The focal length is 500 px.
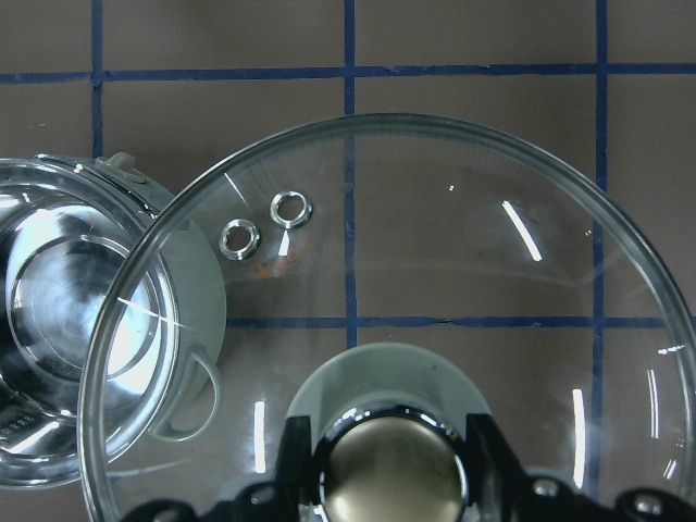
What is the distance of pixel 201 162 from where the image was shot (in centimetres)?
48.2

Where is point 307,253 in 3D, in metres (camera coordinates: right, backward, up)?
(-0.044, -0.472, 0.003)

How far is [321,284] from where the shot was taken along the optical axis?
0.475 metres

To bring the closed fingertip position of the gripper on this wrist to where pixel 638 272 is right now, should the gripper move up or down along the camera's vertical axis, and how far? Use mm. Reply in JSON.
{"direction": "up", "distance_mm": 54}

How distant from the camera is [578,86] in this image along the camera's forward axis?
0.468 meters

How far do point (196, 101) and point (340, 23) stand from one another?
156mm

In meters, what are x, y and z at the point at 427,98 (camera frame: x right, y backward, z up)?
(0.069, -0.473, 0.150)

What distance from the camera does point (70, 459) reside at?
1.219 ft

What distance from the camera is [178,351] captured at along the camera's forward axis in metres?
0.358

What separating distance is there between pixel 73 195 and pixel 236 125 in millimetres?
165

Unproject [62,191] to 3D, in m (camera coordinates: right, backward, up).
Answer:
(-0.224, -0.384, 0.050)

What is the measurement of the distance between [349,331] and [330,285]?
4.9cm

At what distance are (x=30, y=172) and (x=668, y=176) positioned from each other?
0.540 metres

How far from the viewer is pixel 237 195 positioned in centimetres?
21.3

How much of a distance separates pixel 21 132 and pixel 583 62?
54.0 centimetres

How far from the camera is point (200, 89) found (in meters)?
0.478

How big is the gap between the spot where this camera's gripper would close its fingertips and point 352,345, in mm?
325

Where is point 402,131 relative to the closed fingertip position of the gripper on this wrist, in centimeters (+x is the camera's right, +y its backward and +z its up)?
(0.9, -4.5, 11.2)

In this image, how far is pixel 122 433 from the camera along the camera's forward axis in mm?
360

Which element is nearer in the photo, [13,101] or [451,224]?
[451,224]

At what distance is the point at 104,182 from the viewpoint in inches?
14.59

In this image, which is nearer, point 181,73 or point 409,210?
point 409,210

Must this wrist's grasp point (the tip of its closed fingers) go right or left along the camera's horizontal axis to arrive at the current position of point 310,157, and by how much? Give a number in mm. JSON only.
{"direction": "left", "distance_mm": 29}

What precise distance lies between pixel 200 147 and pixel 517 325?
0.347 m
